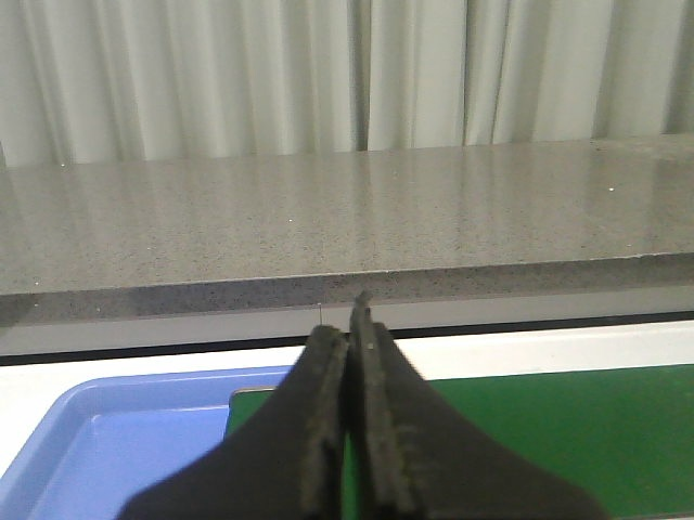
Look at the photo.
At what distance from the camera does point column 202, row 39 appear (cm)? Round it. 111
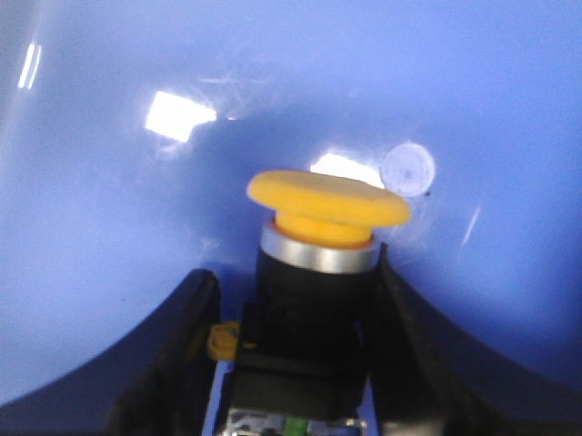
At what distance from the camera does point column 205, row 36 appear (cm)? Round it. 12
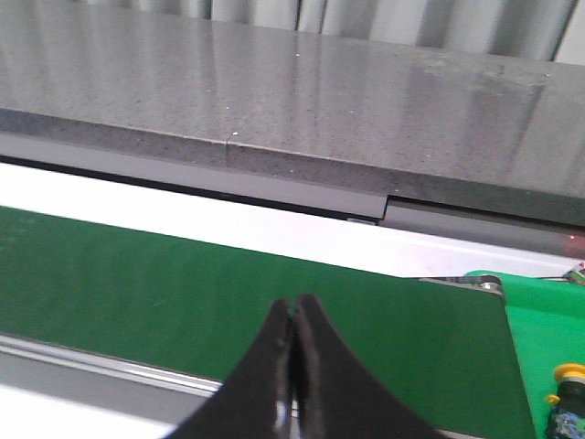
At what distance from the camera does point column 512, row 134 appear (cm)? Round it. 67
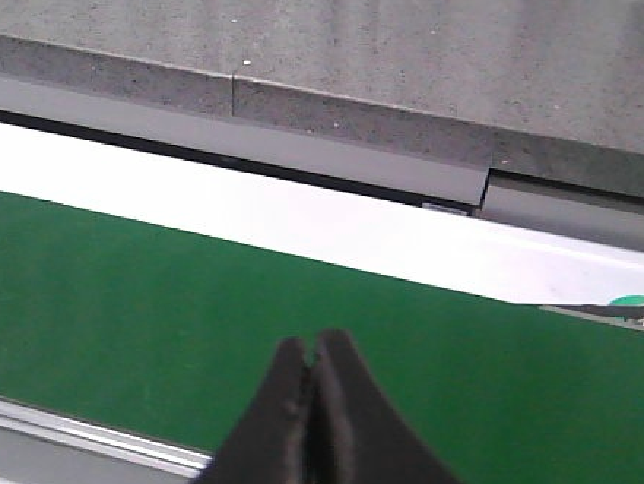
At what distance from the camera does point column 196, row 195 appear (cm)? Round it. 61
